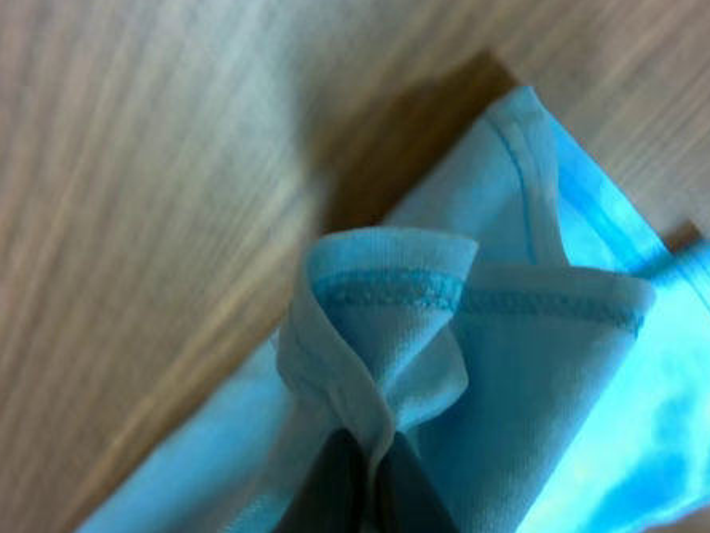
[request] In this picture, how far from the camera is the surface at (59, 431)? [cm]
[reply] 23.9 centimetres from the camera.
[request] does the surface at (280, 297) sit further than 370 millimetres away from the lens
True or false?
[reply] false
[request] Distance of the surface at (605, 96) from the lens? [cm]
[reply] About 17.0 centimetres.
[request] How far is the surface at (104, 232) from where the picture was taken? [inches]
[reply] Roughly 7.8 inches from the viewpoint.
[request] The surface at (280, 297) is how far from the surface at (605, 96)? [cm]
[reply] 13.7 centimetres or so.
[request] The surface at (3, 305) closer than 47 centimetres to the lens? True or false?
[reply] true
